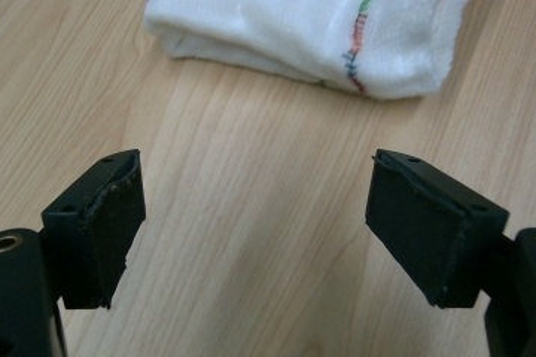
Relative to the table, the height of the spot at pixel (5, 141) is 0.0 cm.
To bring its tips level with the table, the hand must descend 3.8 cm.
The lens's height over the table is 13.5 cm.
